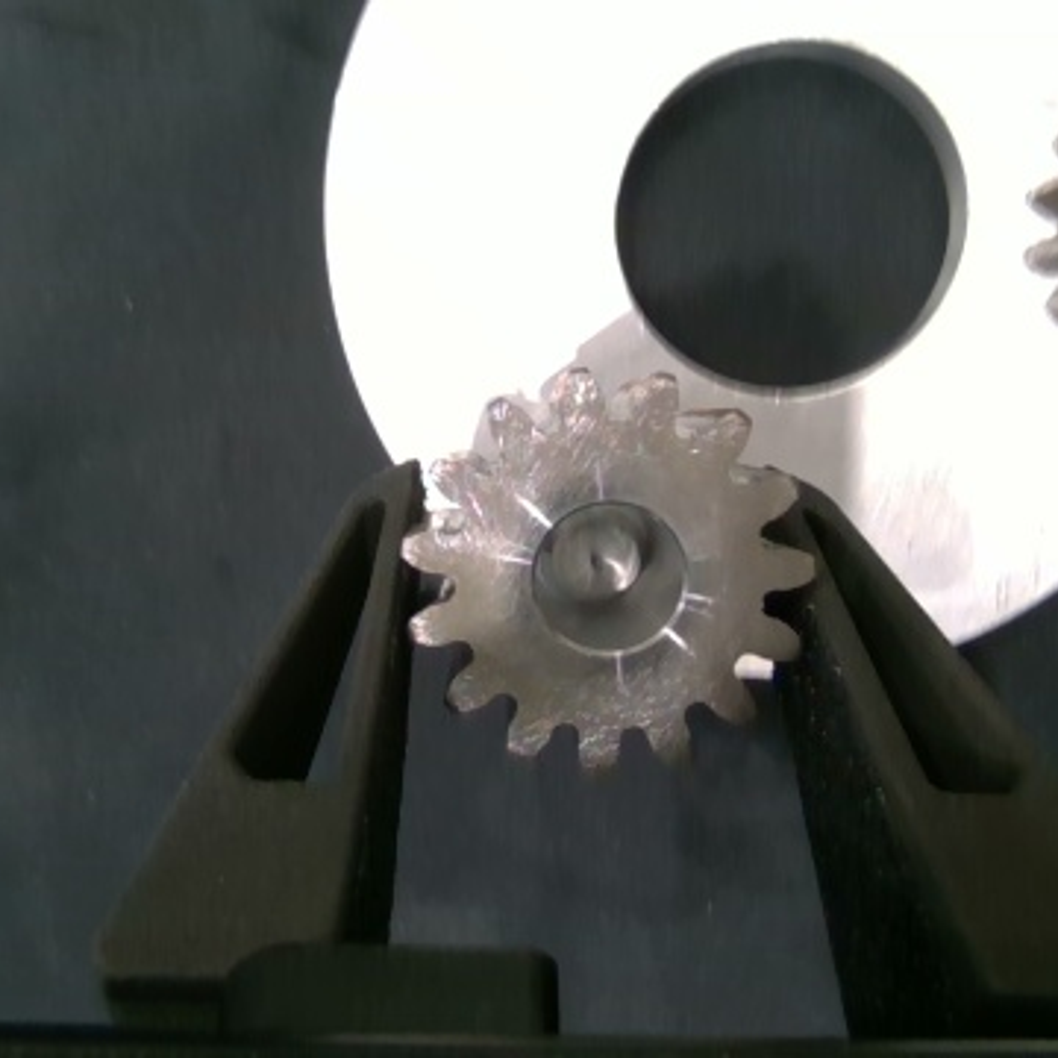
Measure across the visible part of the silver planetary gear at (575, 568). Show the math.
Actual size ≈ 4.1 cm
Opposite edges: (421, 568), (812, 568)
Apparent size = 812 - 421 = 391 px
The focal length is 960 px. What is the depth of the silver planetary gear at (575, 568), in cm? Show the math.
Distance from the camera = focal length · actual size / apparent size = 960 · 4.1 / 391 = 10.1 cm
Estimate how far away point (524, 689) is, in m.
0.101
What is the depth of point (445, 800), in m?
0.164
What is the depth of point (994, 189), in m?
0.135
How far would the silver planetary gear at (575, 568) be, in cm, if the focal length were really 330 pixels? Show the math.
Distance from the camera = focal length · actual size / apparent size = 330 · 4.1 / 391 = 3.5 cm
